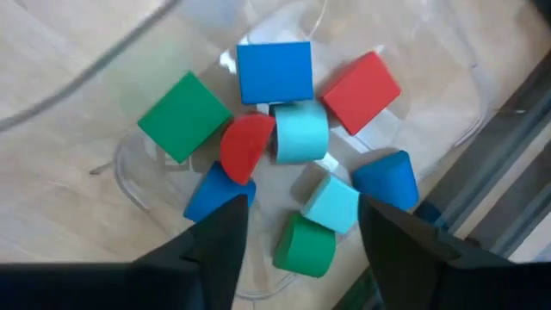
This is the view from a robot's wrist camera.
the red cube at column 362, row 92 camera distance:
0.156 m.
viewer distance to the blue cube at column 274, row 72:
0.144 m.
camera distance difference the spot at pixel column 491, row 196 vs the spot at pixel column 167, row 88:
0.050 m.
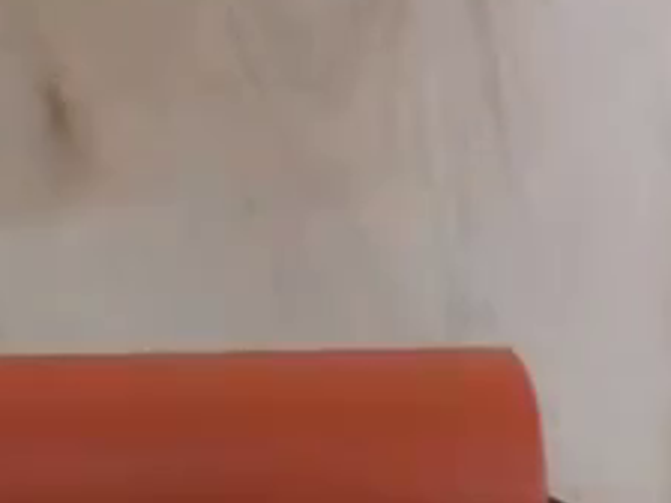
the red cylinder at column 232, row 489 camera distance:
0.087 m.
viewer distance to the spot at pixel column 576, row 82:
0.204 m.
